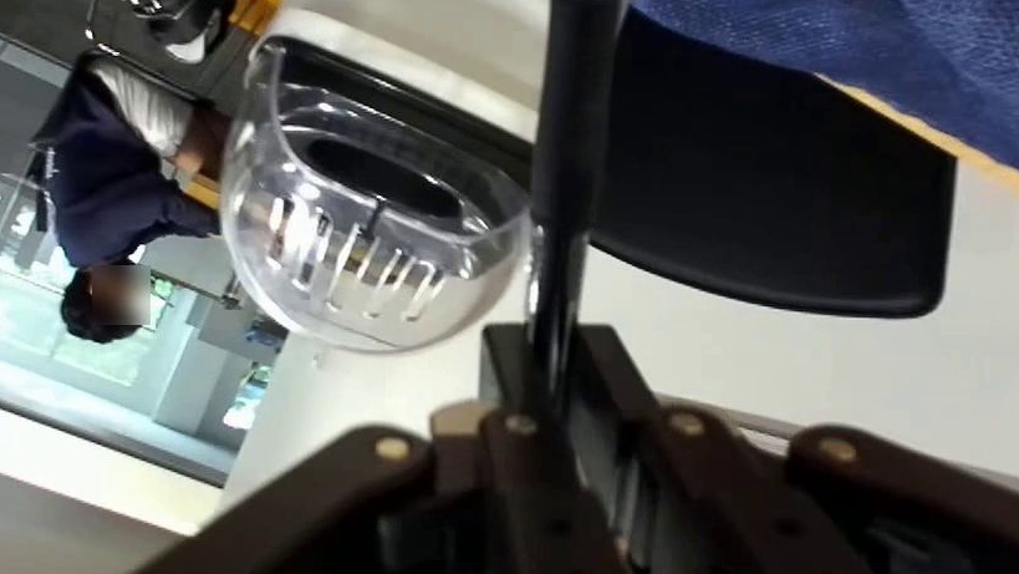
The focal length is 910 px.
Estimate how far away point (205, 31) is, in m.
2.666
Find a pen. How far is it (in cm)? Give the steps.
Pixel: (582, 69)
Edges: (535, 146), (604, 154)
Apparent size = √((604 - 535)² + (154 - 146)²) = 69 px
True size ≈ 1.1 cm
Distance = focal length · true size / apparent size = 910 · 1.1 / 69 = 14.5 cm
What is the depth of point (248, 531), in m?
0.103
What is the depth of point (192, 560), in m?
0.098
